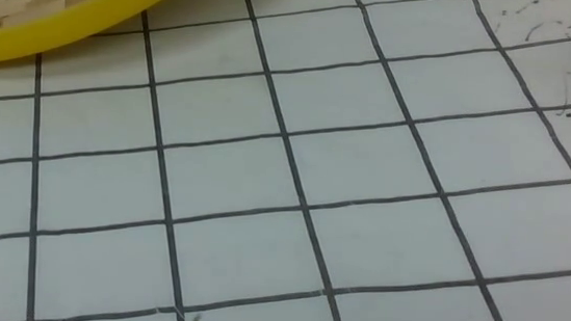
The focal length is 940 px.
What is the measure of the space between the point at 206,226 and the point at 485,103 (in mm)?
124

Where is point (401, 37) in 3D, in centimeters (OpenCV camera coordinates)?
(4.8, -5.2, 40.8)

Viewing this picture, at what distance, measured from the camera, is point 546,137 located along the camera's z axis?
1.188 ft

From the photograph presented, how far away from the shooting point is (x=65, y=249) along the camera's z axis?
0.312m

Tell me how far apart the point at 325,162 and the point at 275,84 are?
0.050 meters

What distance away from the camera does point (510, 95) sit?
1.248 ft

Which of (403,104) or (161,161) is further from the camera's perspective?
(403,104)

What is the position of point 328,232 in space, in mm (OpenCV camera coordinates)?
(14, 24, 323)

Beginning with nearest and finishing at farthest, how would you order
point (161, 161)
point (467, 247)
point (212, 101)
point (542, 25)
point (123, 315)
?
point (123, 315) → point (467, 247) → point (161, 161) → point (212, 101) → point (542, 25)

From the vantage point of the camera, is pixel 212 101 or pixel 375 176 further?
pixel 212 101

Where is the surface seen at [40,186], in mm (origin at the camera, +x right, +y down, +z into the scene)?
(-89, 10, 335)

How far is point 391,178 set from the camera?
0.344 metres

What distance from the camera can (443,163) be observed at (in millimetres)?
351

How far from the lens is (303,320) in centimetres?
29.5

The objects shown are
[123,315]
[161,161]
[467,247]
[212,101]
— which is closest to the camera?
[123,315]

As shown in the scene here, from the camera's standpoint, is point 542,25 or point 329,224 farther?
point 542,25

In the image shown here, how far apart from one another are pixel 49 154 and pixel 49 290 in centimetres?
6.8

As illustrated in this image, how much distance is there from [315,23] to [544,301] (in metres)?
0.166

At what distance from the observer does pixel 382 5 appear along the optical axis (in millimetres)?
427

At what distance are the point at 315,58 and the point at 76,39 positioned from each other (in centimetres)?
10.0

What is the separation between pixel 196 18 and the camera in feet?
1.373

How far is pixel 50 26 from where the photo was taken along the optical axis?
369mm

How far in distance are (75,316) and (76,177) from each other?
0.215 ft
